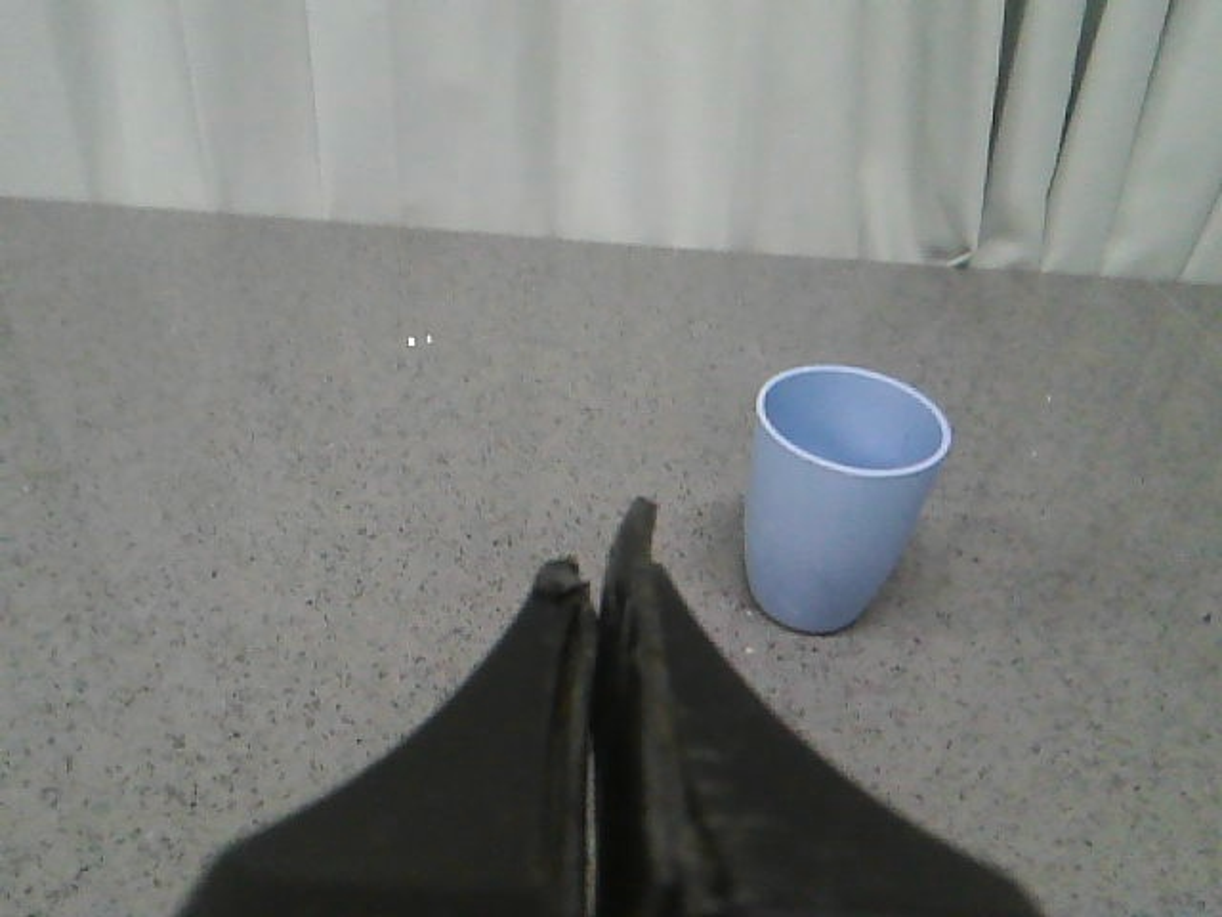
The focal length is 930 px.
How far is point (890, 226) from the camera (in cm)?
76.9
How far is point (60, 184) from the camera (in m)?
0.76
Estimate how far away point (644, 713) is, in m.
0.09
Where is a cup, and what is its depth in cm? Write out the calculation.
Position in the image: (850, 447)
Edge pixels: (767, 613), (876, 373)
Apparent size = sqrt((876 - 767)^2 + (613 - 373)^2) = 264 px
Physical size: about 11.9 cm
Depth = focal length * physical size / apparent size = 930 * 11.9 / 264 = 41.9 cm
